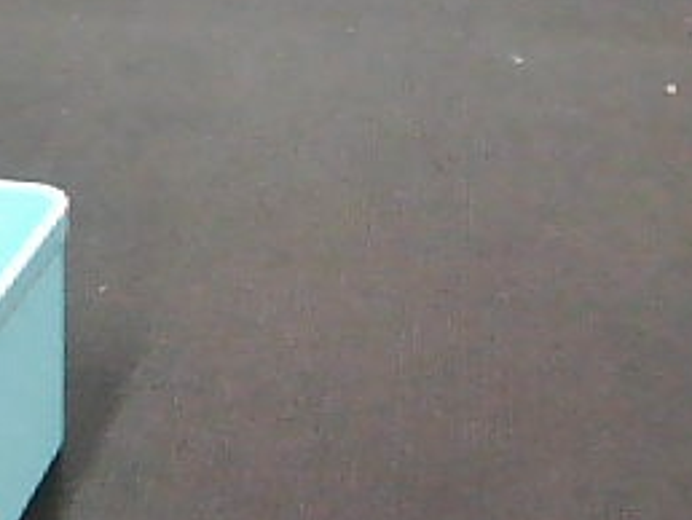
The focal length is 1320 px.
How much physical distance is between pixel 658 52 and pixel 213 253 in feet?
1.215

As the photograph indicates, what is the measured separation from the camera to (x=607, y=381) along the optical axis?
0.538 metres

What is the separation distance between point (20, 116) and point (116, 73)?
0.254ft

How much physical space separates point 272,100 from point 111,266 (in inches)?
7.97

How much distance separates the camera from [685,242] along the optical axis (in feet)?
2.103

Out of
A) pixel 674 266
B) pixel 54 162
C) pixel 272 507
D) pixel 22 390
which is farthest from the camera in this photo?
pixel 54 162

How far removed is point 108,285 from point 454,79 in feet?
0.984

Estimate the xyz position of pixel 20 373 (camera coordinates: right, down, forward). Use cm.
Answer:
(-10.4, 3.7, 42.1)

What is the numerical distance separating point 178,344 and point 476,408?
12.7 centimetres

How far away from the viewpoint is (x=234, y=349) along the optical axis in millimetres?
548

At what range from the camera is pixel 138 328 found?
1.832 feet

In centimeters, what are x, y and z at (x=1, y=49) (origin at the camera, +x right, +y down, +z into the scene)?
(-21.3, -13.0, 81.9)

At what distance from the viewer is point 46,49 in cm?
82.2

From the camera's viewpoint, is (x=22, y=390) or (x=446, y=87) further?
(x=446, y=87)

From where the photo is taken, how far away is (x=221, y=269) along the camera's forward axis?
0.603 m

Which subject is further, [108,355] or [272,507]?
[108,355]

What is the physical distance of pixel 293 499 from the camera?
466 mm

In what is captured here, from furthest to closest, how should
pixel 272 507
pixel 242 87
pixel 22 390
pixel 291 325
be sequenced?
1. pixel 242 87
2. pixel 291 325
3. pixel 272 507
4. pixel 22 390

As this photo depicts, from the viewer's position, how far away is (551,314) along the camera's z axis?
580 millimetres

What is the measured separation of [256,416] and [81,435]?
0.219 feet

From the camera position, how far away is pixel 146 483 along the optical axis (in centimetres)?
47.1

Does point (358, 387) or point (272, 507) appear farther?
point (358, 387)

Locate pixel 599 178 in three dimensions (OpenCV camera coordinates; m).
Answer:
(0.131, -0.042, 0.696)
